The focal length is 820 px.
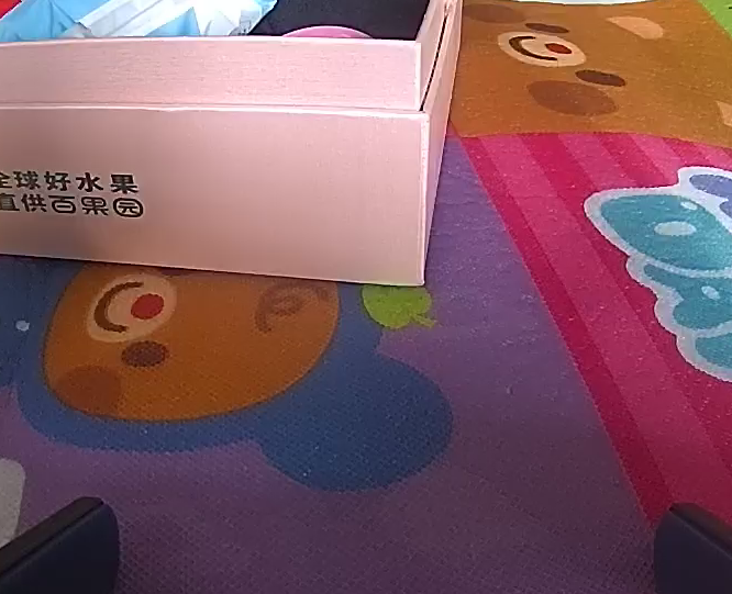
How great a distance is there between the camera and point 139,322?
0.203 m

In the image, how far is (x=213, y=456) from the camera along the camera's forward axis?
0.167 meters

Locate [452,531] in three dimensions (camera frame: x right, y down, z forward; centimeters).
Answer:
(1.6, 4.5, 15.2)

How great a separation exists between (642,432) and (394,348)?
61 mm

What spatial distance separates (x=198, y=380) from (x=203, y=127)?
0.060m

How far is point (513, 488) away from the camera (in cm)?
16.0

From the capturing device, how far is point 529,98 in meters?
0.320

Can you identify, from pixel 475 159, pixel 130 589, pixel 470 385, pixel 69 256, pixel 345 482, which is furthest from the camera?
pixel 475 159

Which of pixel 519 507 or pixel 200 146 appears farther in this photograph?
pixel 200 146

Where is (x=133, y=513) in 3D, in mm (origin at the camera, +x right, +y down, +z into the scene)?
(-46, 43, 155)

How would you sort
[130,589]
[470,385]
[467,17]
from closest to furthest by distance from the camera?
[130,589]
[470,385]
[467,17]

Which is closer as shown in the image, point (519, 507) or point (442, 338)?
point (519, 507)

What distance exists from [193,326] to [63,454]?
0.049m

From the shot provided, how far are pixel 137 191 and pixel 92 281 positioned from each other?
31 millimetres

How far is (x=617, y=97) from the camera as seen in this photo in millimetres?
330

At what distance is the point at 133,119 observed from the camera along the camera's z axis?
0.194 metres

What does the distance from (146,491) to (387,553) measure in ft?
0.166

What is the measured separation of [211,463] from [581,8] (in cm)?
36.6

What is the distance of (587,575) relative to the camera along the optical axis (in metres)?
0.142

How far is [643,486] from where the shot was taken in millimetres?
159

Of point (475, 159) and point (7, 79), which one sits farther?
point (475, 159)

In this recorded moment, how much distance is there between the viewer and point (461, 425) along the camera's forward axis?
17.4cm

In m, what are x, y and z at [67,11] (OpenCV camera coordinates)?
(-0.085, -0.081, 0.212)
